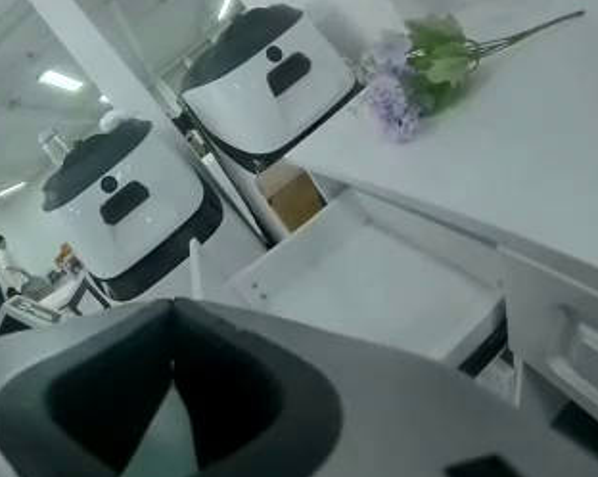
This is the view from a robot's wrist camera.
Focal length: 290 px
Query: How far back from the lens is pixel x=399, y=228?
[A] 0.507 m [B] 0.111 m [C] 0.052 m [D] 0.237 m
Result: [A] 0.507 m
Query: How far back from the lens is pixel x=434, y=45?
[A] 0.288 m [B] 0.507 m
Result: [A] 0.288 m
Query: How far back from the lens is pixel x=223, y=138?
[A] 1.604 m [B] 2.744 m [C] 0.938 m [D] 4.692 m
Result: [C] 0.938 m
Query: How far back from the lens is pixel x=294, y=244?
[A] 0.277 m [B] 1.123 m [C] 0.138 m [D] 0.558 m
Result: [D] 0.558 m
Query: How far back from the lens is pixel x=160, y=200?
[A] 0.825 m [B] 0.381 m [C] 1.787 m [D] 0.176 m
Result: [A] 0.825 m
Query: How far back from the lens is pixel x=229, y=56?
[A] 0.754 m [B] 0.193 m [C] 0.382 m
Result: [A] 0.754 m
